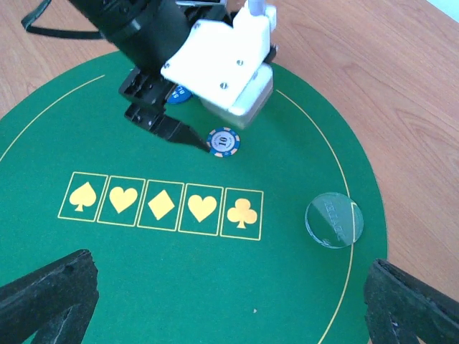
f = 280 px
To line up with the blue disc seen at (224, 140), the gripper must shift left.
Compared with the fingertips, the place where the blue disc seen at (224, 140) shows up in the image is higher.
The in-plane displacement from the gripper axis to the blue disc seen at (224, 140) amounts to 1.1 cm left and 5.3 cm down.
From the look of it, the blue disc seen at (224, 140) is 34.3 cm from the camera.
